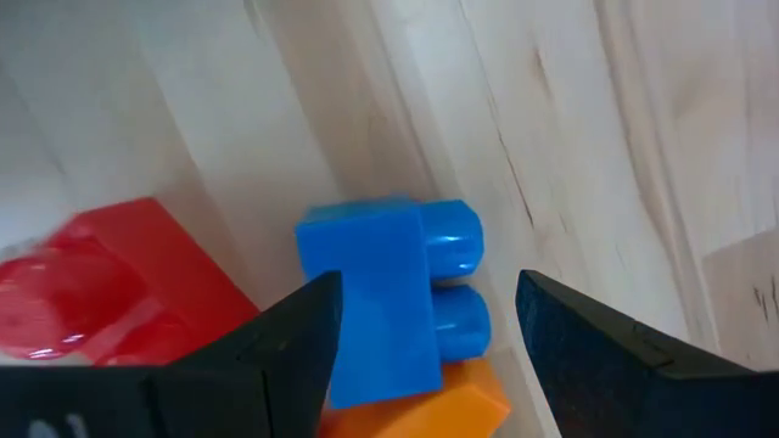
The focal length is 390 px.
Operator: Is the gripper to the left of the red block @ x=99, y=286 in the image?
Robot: no
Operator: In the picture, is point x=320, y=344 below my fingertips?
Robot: yes
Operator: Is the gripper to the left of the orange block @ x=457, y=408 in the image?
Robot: yes
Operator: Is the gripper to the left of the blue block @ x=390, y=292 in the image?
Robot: no
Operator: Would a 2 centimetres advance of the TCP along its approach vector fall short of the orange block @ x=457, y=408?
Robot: no
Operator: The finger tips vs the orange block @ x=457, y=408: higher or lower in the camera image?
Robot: higher
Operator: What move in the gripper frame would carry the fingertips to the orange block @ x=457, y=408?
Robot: 1.1 centimetres to the right, 5.2 centimetres down and 0.7 centimetres forward
